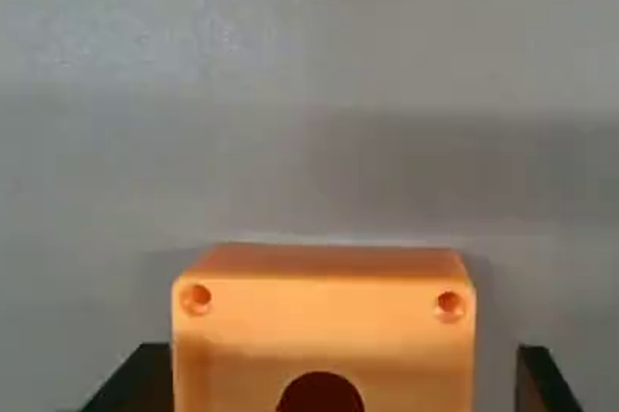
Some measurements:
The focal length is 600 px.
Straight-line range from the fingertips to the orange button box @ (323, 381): 0.4 inches.
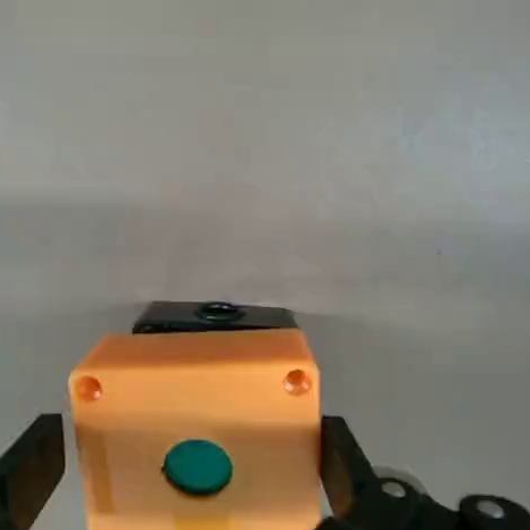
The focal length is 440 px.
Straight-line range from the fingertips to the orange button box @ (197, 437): 0.9 inches.
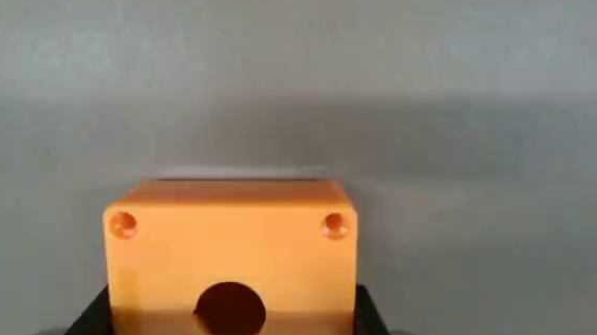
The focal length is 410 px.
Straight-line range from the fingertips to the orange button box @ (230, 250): 1.6 inches.
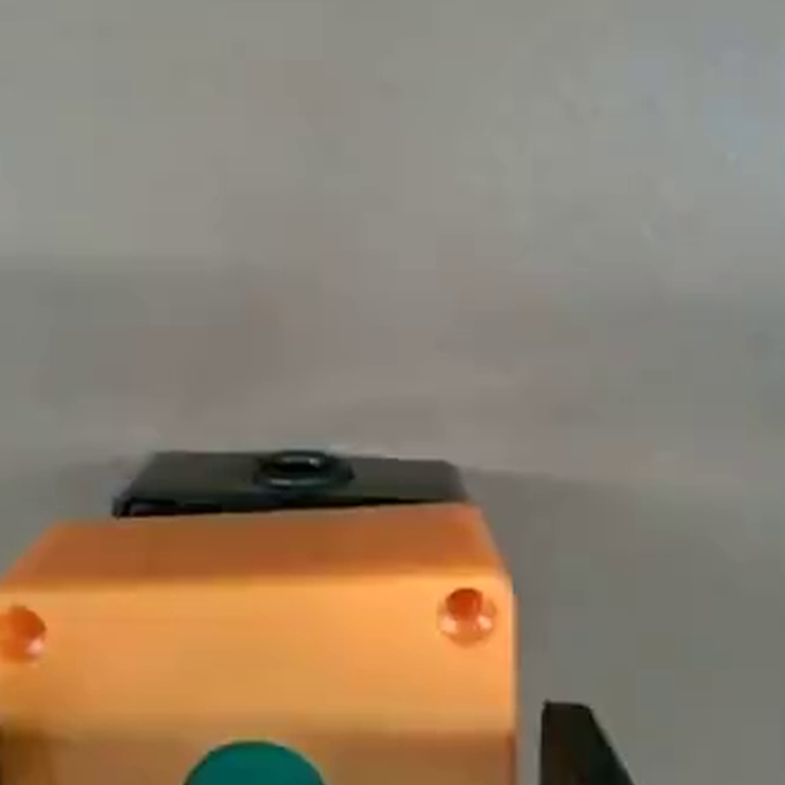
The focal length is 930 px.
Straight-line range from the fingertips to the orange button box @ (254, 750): 1.0 inches.
